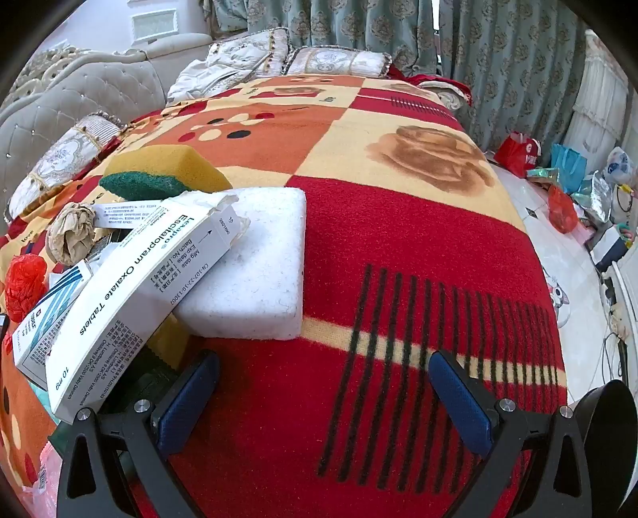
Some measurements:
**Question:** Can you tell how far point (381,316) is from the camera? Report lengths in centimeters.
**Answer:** 12.1

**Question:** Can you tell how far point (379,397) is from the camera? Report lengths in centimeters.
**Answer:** 9.7

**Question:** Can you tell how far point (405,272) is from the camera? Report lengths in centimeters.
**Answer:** 13.7

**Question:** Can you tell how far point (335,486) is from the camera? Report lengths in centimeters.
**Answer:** 7.4

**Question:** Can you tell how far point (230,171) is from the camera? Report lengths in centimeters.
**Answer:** 20.7

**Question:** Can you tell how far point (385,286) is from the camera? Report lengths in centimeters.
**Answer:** 13.1

